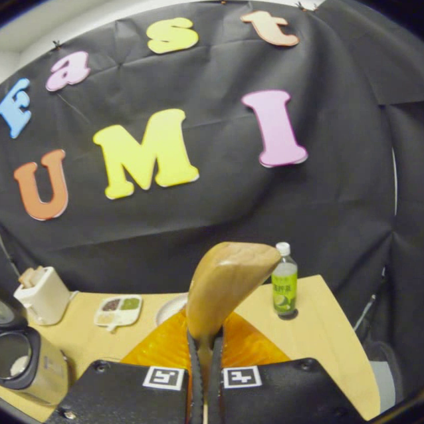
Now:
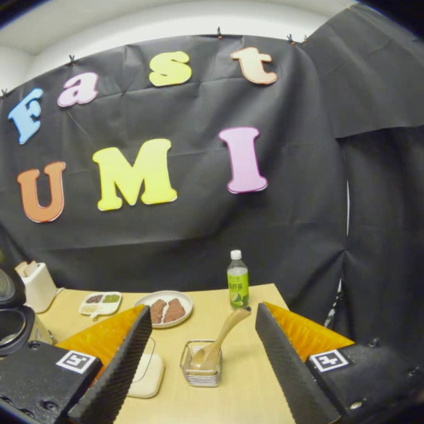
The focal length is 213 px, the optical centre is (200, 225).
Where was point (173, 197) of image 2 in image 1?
[194, 175]
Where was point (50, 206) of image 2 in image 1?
[53, 200]
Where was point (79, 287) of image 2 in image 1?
[95, 289]
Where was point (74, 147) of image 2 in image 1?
[71, 131]
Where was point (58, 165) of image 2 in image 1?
[56, 153]
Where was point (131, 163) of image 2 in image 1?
[139, 141]
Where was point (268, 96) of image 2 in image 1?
[292, 58]
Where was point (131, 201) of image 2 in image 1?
[144, 184]
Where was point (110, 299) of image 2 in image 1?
[129, 304]
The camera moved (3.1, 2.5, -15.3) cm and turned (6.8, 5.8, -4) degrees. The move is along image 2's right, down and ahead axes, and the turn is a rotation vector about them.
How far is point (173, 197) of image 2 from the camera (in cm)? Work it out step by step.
Same point in image 1: (194, 175)
Lens distortion: too large to triangulate
Estimated depth: about 87.9 cm
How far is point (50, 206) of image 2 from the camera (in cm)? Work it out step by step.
Same point in image 1: (53, 200)
Lens distortion: too large to triangulate
Estimated depth: about 84.2 cm
